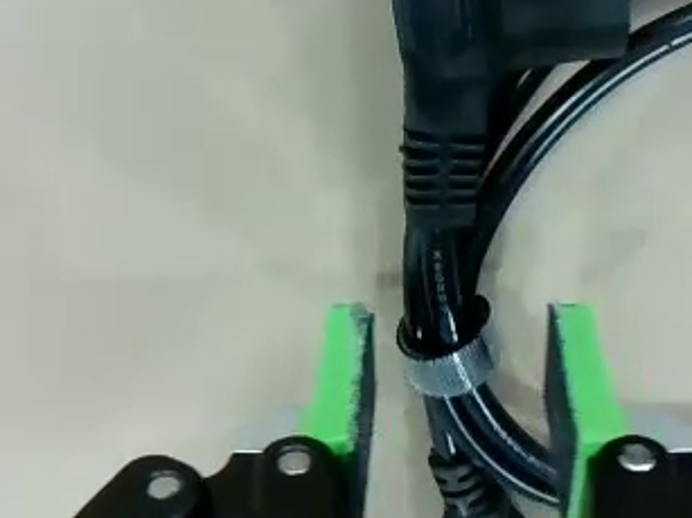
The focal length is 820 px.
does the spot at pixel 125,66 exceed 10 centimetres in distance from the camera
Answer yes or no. yes
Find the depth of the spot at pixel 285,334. approx. 18.1 centimetres
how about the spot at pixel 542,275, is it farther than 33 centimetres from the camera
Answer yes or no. no
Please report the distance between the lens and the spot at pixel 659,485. approx. 9.9 centimetres
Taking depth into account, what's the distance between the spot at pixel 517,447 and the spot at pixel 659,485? approx. 7.4 centimetres
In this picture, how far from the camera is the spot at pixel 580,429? approx. 11.4 centimetres
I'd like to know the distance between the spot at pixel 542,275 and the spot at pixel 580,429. approx. 6.0 centimetres
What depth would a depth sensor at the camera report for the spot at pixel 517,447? approx. 17.2 centimetres
